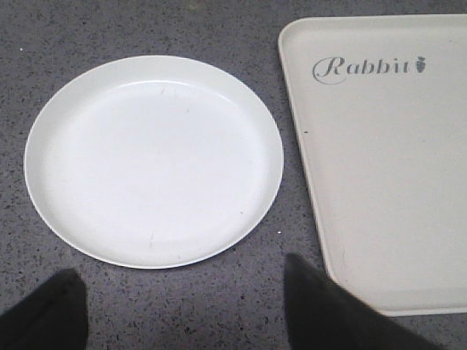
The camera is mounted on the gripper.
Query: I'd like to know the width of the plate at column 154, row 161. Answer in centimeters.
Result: Close to 18.3 centimeters.
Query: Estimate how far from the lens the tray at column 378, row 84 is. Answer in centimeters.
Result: 36.8 centimeters.
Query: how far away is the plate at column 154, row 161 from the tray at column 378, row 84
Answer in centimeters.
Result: It's about 20.0 centimeters.
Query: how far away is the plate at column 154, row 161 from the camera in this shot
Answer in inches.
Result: 13.1 inches from the camera.
